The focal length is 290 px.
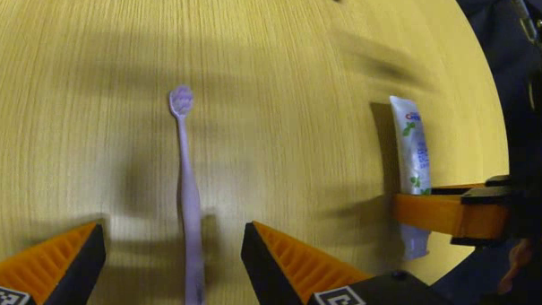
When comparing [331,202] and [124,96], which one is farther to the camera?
[331,202]

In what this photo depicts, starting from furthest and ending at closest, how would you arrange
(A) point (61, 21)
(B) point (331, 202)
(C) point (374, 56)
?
(C) point (374, 56) > (B) point (331, 202) > (A) point (61, 21)

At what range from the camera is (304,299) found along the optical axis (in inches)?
3.69

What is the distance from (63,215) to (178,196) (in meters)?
0.065

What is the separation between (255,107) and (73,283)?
0.484 ft

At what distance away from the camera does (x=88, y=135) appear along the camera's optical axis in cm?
12.8

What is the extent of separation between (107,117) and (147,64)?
4.4 cm

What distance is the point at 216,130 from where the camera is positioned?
0.163 meters

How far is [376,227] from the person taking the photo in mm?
217

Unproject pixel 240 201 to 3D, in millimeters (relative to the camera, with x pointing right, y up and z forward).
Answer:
(-17, -32, 165)

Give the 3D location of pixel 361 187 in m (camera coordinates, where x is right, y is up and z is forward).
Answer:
(0.070, -0.030, 0.211)

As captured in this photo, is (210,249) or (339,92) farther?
(339,92)

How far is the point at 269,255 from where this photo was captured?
0.127 meters

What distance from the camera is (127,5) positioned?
14.6 cm

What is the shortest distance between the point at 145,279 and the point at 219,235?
0.051m

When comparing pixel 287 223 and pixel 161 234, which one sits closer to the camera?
pixel 161 234

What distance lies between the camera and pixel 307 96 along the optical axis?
0.641ft

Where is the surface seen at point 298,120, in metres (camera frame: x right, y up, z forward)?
(0.019, 0.023, 0.188)

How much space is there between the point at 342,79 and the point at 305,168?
0.087m

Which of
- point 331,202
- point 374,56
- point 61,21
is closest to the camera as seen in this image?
point 61,21

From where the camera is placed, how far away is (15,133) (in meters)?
0.108

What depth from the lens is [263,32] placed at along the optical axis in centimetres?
18.9

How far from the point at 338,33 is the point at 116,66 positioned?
7.19 inches
